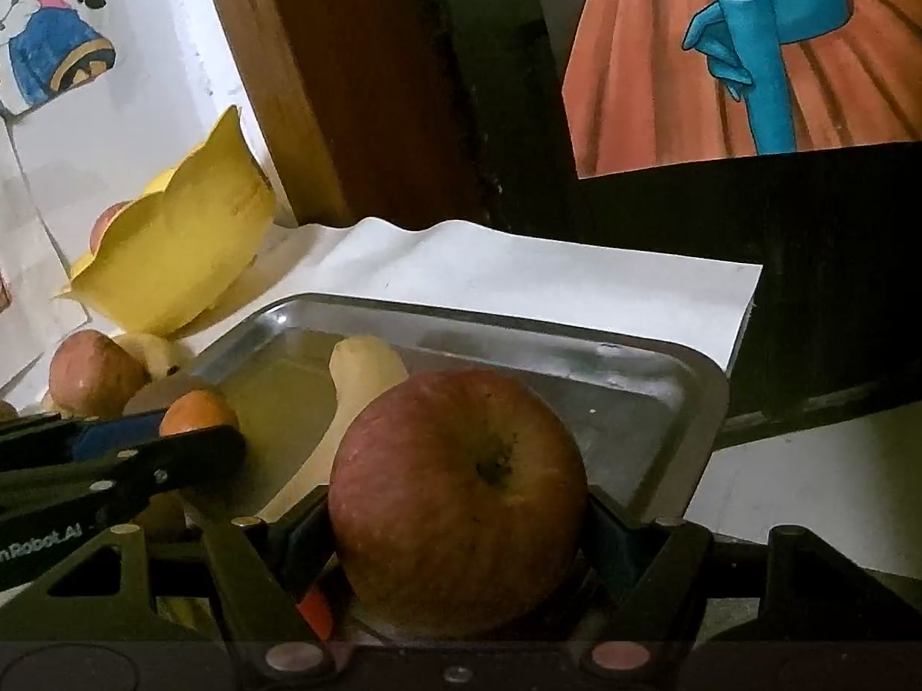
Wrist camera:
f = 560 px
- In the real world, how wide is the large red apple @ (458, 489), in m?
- Roughly 0.06 m.
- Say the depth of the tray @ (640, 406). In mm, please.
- 206 mm or so.
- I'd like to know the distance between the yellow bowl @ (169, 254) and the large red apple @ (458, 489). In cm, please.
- My estimate is 31 cm.
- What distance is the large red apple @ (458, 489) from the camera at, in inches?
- The depth is 4 in.
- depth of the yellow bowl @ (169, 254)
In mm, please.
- Estimated at 329 mm.
